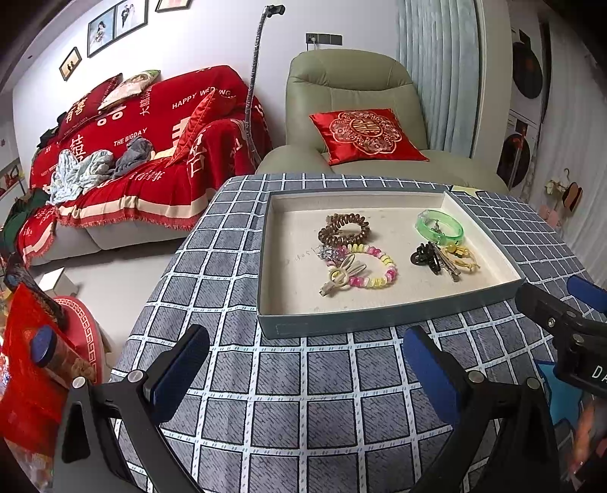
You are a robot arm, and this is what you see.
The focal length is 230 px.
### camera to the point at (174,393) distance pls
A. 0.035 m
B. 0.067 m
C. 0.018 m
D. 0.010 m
B

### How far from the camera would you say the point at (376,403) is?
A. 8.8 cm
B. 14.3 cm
B

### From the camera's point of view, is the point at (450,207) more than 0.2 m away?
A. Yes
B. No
A

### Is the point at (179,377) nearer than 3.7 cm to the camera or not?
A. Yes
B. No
B

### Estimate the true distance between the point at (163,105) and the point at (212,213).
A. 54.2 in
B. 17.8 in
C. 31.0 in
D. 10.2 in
A

